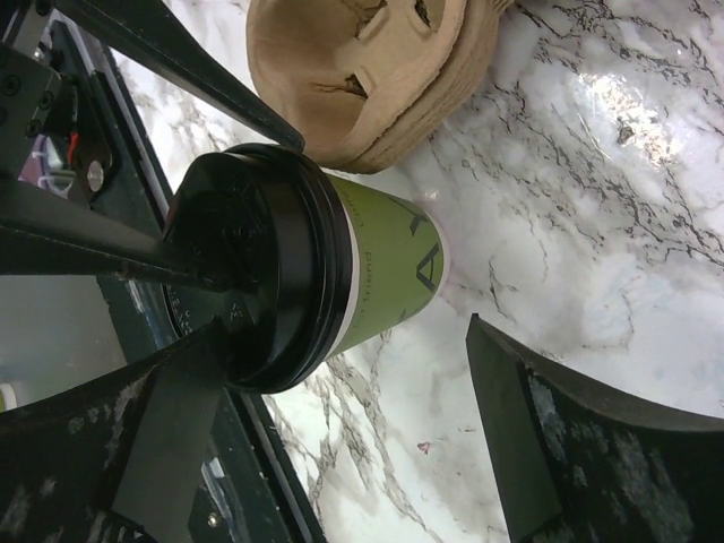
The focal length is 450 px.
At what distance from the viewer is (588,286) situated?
0.640 feet

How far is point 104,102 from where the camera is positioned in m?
0.43

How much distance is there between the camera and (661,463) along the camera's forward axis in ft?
0.17

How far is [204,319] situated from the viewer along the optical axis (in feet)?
0.54

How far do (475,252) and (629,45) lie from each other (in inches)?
4.25

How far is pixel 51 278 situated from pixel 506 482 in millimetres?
588

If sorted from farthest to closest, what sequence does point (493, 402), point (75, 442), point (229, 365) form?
point (229, 365), point (493, 402), point (75, 442)

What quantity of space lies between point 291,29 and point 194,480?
20.1 centimetres

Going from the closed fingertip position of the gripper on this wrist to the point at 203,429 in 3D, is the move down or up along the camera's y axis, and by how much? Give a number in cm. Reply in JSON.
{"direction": "down", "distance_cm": 2.5}

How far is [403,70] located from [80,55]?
1.473 ft

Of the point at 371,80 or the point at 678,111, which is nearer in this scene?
the point at 678,111

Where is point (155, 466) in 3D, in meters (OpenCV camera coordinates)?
(-0.047, 0.043, 0.098)

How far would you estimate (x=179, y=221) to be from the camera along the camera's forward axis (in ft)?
0.55

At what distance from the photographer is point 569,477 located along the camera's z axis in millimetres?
77

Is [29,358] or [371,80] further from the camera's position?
[29,358]

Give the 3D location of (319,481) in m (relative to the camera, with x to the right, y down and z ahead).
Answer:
(-0.031, 0.139, 0.297)

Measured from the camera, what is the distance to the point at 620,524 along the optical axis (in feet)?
0.22

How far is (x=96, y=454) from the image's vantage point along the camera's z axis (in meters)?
0.08

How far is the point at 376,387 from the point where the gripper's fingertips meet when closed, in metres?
0.13

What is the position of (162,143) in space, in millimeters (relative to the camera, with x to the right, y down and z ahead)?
(-175, -113, 380)

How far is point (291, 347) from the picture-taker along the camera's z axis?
0.14 metres

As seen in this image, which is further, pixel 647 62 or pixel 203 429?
pixel 647 62

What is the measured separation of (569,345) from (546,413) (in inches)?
5.04

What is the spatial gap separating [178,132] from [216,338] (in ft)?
0.94

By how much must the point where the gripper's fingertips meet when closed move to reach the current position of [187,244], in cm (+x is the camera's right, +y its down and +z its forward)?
(-6.0, -3.0, 1.6)

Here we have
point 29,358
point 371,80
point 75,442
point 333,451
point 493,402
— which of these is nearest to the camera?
point 75,442

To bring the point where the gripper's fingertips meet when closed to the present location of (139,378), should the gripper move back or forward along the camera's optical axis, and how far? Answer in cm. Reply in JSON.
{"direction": "back", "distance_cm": 5.4}
